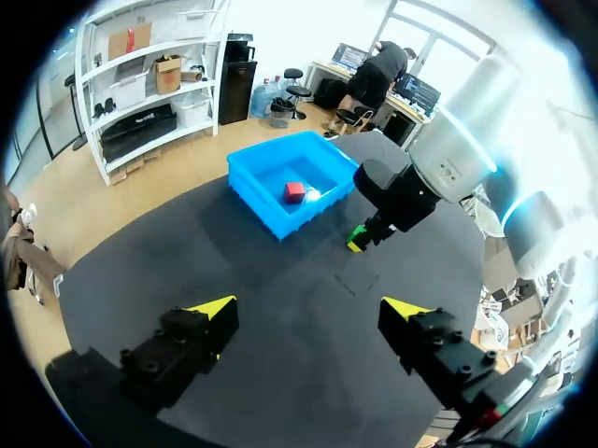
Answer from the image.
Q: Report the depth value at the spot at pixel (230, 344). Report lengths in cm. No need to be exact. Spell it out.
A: Twenty-one centimetres
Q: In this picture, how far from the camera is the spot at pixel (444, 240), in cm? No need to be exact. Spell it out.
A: Forty-seven centimetres
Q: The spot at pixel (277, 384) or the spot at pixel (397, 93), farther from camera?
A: The spot at pixel (397, 93)
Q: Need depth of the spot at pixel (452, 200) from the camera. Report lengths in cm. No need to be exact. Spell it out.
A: Eighteen centimetres
